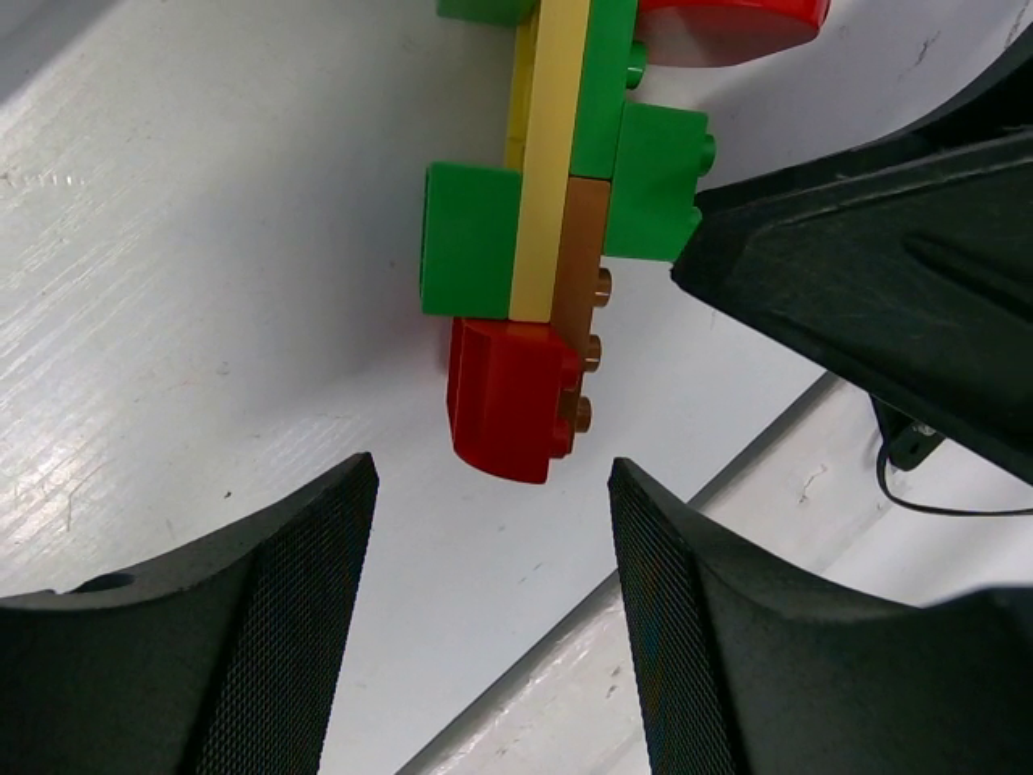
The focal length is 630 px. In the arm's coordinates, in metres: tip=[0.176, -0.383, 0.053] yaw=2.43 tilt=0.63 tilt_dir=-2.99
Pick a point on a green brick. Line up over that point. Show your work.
Green brick: pixel (472, 202)
Spot straight below the gripper: (429, 394)
Gap right in the picture: about -0.002 m
Gap up in the picture: about 0.060 m
Picture right, in the arm's axes = (cos(yaw), sin(yaw)) = (cos(2.43), sin(2.43)) = (-0.757, 0.653)
Picture up, in the arm's axes = (-sin(yaw), cos(yaw)) = (-0.653, -0.757)
Move = gap right * picture right + gap up * picture up = -0.002 * (-0.757, 0.653) + 0.060 * (-0.653, -0.757) = (-0.038, -0.047) m
New position = tip + move = (0.176, -0.383) + (-0.038, -0.047) = (0.138, -0.430) m
Distance to move = sqrt((-0.038)^2 + (-0.047)^2) = 0.060 m
Already lined up (within 0.02 m)? 0.060 >= 0.02, so no
